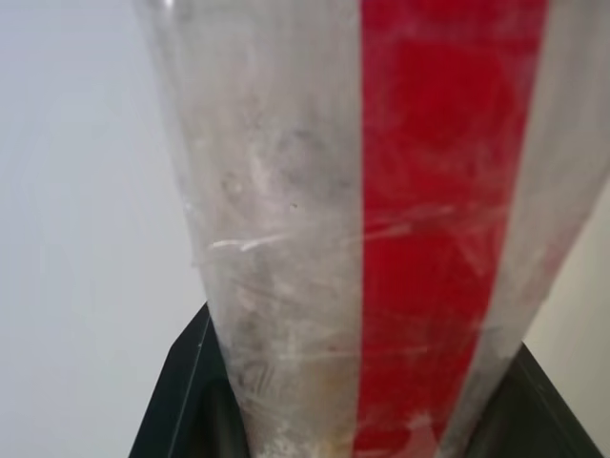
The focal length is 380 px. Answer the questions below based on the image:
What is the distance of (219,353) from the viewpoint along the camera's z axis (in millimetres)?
67

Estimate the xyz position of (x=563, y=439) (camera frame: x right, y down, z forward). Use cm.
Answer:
(4.3, 3.4, 6.2)

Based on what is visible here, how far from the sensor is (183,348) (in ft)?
0.225

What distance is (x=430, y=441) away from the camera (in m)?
0.067

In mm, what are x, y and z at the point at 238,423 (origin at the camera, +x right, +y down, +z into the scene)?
(-11, 33, 65)

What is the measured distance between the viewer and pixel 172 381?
64mm

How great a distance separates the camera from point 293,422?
0.219 ft

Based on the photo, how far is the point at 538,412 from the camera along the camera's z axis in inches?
2.45

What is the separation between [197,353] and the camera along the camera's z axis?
6.7cm

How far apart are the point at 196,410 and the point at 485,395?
5.1cm

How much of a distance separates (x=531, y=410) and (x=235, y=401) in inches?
1.98

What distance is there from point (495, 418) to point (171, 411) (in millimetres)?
55

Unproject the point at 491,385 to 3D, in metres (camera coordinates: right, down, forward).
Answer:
(0.034, 0.028, 0.068)

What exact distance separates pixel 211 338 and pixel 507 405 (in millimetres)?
53

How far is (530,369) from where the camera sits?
0.240 ft

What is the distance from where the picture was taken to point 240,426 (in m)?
0.065
